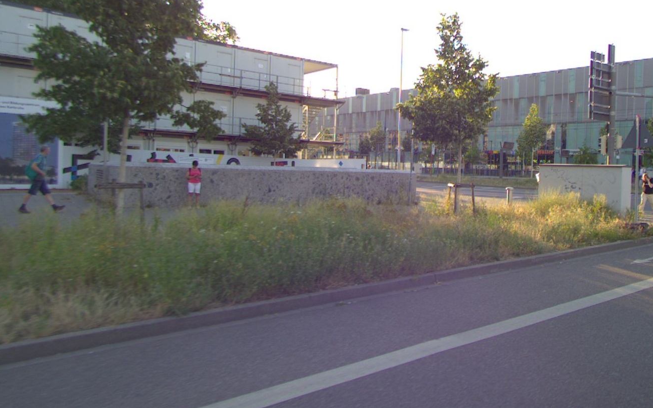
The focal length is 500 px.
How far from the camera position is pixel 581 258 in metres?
8.44

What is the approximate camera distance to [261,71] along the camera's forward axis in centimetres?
3220

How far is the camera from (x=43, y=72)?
7595 mm

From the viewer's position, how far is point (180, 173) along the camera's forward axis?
16837 mm

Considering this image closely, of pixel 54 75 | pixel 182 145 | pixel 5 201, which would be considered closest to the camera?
pixel 54 75

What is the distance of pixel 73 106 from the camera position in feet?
26.7

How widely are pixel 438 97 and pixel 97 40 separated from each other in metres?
9.19

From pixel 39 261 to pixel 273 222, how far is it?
3.54 meters

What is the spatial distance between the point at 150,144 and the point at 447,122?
20.0 m

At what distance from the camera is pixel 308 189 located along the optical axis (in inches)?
764

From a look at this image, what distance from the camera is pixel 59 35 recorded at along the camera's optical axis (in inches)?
358

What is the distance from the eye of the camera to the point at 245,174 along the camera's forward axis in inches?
710

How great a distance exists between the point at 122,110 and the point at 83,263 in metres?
4.01

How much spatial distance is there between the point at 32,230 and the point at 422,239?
5560 mm

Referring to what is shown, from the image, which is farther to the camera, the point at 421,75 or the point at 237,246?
the point at 421,75

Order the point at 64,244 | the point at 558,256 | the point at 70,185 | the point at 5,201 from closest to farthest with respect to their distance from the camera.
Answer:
1. the point at 64,244
2. the point at 558,256
3. the point at 5,201
4. the point at 70,185

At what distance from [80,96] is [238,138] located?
78.1ft

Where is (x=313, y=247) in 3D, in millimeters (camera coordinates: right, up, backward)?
(-162, -598, -7303)

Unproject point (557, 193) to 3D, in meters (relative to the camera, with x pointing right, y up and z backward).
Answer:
(7.26, 0.31, -14.95)

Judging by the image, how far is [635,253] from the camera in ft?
29.1

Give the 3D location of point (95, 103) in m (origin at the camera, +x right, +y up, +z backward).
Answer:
(-3.40, 1.46, -7.72)

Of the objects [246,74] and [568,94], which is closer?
[246,74]

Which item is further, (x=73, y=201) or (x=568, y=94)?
(x=568, y=94)
